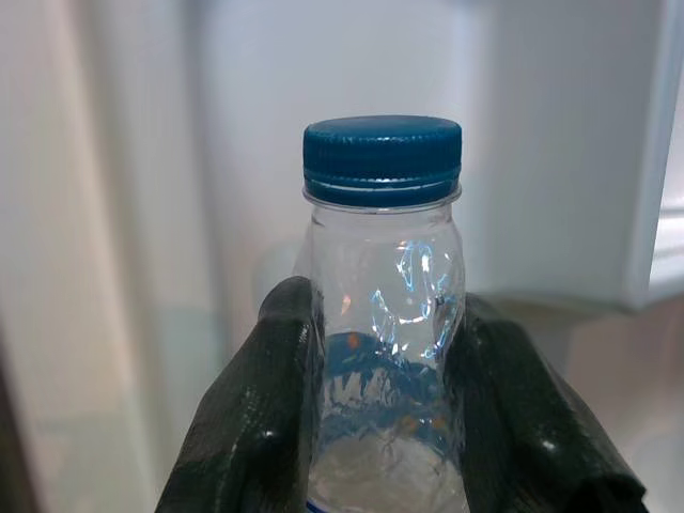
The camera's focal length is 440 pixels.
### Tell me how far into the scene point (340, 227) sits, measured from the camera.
roughly 83 mm

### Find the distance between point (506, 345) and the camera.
roughly 74 mm

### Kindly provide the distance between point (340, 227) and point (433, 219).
roughly 17 mm

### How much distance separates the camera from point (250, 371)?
roughly 67 mm

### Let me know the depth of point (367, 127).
roughly 78 mm

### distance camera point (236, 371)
roughly 68 mm

